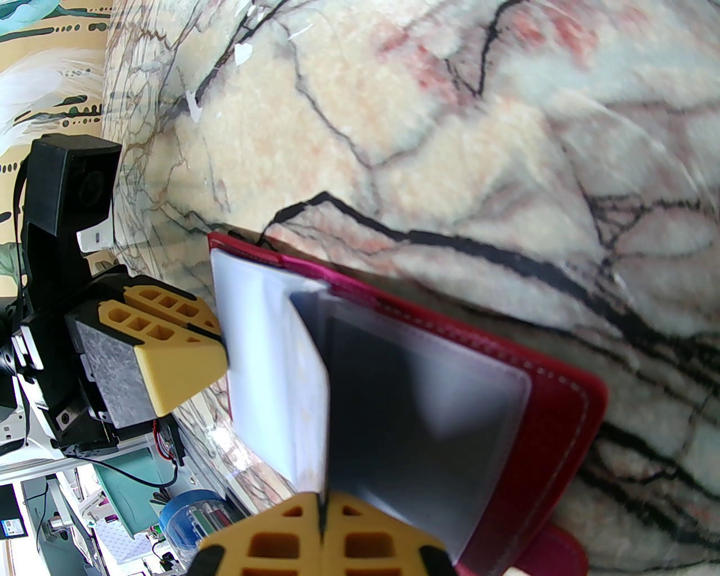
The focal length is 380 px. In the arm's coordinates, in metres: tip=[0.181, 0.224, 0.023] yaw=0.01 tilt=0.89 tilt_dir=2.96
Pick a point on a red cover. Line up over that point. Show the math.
Red cover: at (568, 400)
Where the gripper would land: (369, 456)
Gap right in the picture ≈ 0.044 m
Gap up in the picture ≈ 0.039 m
Picture right, in the arm's axes = (cos(yaw), sin(yaw)) = (cos(0.01), sin(0.01)) = (1.000, 0.010)
Picture up, in the arm's axes = (-sin(yaw), cos(yaw)) = (-0.010, 1.000)
Move = gap right × picture right + gap up × picture up = 0.044 × (1.000, 0.010) + 0.039 × (-0.010, 1.000) = (0.044, 0.039) m
Goal = tip + move = (0.181, 0.224) + (0.044, 0.039) = (0.225, 0.263) m
Length of the move = √(0.044² + 0.039²) = 0.059 m
Already lined up (within 0.02 m)? 0.059 ≥ 0.02, so no
